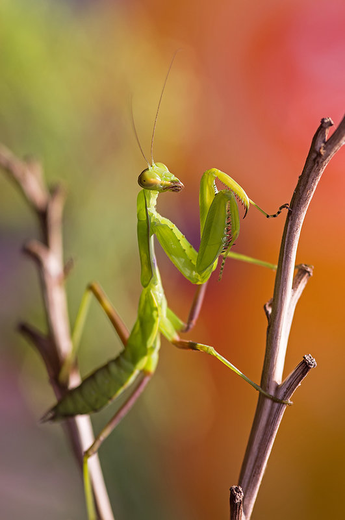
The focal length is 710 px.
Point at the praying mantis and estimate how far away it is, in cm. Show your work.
Position in the image: (156, 298)
Opposite edges: (88, 512), (214, 168)
Size in pixels = sqrt((214 - 88)^2 + (512 - 168)^2) = 366 px
Actual size: about 5.4 cm
Distance from the camera = focal length * actual size / size in pixels = 710 * 5.4 / 366 = 10.5 cm
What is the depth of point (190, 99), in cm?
15.4
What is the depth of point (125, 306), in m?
0.151
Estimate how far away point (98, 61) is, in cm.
15.6
